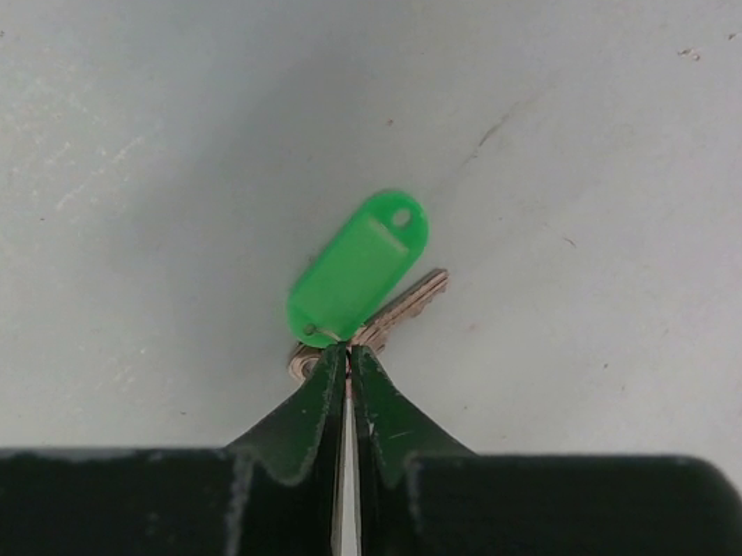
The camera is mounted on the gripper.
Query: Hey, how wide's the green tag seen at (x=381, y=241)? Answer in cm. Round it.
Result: That'd be about 2cm.
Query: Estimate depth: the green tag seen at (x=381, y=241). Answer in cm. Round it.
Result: It's roughly 15cm from the lens.
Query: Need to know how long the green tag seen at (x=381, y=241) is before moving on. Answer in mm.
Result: Maybe 50mm.
